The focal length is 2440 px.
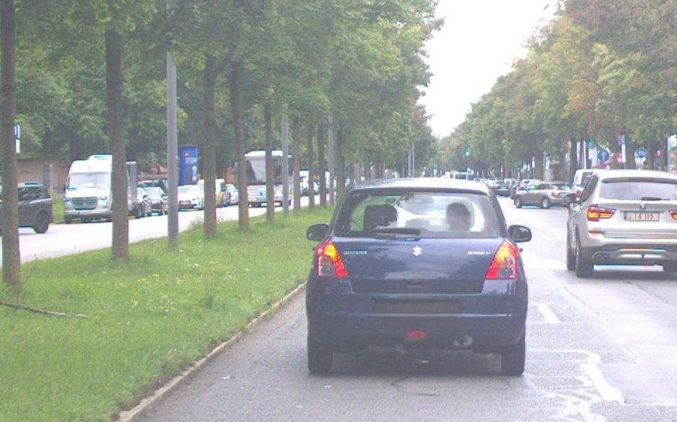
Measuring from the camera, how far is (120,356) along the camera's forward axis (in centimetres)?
1771

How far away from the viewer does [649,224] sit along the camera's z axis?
117ft

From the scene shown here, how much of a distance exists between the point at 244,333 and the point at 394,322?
411 cm

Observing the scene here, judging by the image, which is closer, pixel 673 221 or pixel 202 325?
pixel 202 325

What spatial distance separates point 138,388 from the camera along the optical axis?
15466 millimetres

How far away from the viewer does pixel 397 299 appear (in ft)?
57.6

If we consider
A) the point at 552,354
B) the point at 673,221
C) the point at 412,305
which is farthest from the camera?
the point at 673,221

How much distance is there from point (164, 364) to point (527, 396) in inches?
100

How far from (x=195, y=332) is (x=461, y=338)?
11.2 ft

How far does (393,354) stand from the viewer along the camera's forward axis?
18.2m

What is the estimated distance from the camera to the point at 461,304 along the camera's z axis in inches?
686

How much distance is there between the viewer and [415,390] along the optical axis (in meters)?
17.5

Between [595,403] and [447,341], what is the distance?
1439mm

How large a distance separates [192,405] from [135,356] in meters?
1.37

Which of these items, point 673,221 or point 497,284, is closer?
point 497,284

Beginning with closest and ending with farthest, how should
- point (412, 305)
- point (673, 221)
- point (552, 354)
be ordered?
1. point (412, 305)
2. point (552, 354)
3. point (673, 221)

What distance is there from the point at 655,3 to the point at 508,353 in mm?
51134

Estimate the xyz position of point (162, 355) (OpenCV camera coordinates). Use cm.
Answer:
(-124, 102, 1743)

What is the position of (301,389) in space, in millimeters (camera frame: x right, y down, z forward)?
(-268, 1274, 17550)

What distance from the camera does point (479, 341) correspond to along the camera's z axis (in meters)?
17.4

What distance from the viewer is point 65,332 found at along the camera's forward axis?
2044 cm

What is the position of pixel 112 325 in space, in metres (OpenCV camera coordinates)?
(-1.94, 0.98, 21.08)
